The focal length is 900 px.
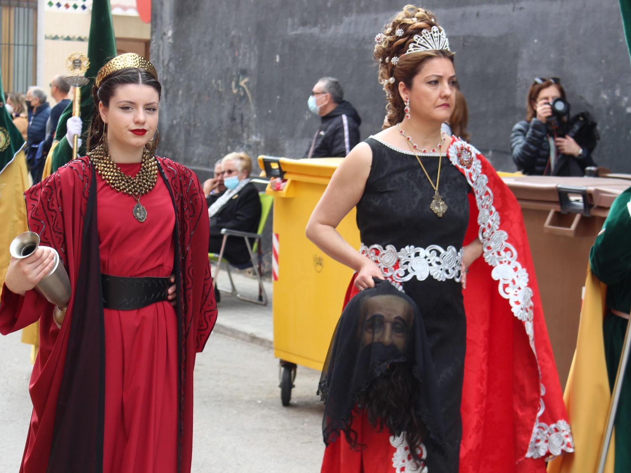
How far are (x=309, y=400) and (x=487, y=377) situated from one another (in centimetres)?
275

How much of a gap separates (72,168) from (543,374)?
1.92 m

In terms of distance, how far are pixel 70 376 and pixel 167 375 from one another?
35cm

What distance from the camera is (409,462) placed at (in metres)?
3.19

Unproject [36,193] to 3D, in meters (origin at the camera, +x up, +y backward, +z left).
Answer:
(0.15, -3.08, 0.96)

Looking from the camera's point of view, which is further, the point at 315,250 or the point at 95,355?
the point at 315,250

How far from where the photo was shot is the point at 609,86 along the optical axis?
7.14m

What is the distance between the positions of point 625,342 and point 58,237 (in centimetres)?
209

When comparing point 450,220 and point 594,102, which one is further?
point 594,102

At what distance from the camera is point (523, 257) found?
350cm

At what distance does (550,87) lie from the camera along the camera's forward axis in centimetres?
651

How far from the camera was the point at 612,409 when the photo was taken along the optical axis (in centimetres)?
339

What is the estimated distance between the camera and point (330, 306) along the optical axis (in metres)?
5.59

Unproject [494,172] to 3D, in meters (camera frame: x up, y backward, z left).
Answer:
(0.25, -3.51, -0.70)

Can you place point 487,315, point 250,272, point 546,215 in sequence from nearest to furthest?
point 487,315
point 546,215
point 250,272

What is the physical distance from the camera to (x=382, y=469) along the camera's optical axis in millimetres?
3207

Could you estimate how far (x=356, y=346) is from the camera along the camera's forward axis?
302cm

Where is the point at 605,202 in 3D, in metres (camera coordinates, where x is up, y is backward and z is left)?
(0.16, -4.33, -1.39)

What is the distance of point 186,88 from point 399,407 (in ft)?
35.7

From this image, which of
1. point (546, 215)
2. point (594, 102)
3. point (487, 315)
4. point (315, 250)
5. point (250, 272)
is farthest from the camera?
point (250, 272)

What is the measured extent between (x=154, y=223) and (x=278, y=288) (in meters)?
2.82

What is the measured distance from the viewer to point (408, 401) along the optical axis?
3031 millimetres

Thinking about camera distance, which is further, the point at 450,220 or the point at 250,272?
the point at 250,272
